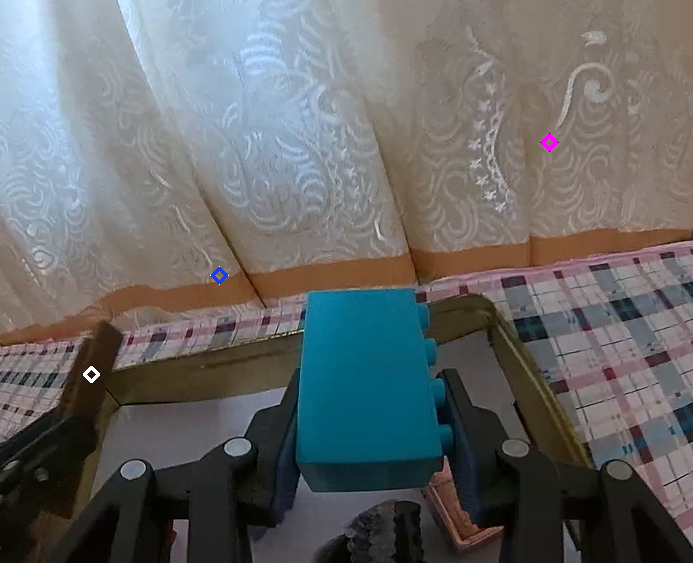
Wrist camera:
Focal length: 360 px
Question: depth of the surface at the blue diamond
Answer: About 32.1 centimetres

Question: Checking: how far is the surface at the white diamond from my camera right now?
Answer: About 13.5 centimetres

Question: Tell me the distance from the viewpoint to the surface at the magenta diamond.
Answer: About 22.0 centimetres

